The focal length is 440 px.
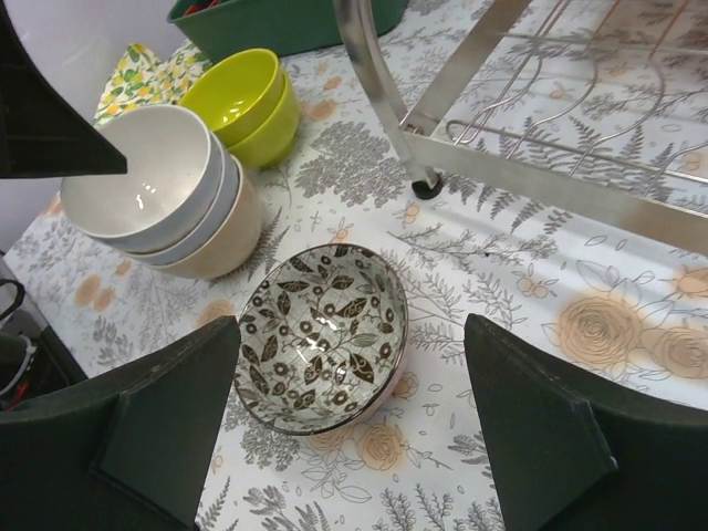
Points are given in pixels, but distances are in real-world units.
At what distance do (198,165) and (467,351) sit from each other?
0.297 meters

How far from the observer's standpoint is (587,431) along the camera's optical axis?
2.86 inches

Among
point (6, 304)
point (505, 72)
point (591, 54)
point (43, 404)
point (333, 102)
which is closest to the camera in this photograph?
point (43, 404)

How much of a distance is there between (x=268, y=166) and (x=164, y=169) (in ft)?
0.335

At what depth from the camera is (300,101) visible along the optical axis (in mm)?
474

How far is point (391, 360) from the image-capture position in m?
0.266

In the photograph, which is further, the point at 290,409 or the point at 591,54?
the point at 591,54

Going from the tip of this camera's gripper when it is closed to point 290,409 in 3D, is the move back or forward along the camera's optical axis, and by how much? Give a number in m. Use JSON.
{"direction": "forward", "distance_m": 0.112}

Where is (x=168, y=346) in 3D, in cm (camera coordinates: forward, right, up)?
(11.2, -4.8, -2.0)

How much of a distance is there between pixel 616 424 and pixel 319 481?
0.238 meters

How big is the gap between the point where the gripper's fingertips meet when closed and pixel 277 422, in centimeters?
11.7

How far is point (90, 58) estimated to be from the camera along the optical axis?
668 millimetres

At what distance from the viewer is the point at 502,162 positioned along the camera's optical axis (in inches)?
8.99

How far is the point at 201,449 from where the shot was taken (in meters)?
0.115

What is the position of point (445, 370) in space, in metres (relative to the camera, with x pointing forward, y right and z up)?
(0.266, 0.056, -0.061)

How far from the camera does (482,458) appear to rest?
234 mm

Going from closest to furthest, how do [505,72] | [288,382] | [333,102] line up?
[288,382]
[505,72]
[333,102]

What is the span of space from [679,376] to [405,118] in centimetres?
20.4

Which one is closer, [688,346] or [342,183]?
[688,346]

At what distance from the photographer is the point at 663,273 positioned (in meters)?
0.237

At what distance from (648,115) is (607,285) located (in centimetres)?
12.7

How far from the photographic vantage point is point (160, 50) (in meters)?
0.737

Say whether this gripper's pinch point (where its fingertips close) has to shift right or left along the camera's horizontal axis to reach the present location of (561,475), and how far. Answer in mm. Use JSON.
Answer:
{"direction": "right", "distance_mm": 41}

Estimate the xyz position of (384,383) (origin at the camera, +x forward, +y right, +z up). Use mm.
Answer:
(219, 15, -57)

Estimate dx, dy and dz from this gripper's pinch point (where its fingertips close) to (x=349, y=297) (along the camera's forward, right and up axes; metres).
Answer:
(0.149, -0.002, 0.001)

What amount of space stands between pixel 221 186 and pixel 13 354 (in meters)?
0.315

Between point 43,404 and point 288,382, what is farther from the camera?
point 288,382
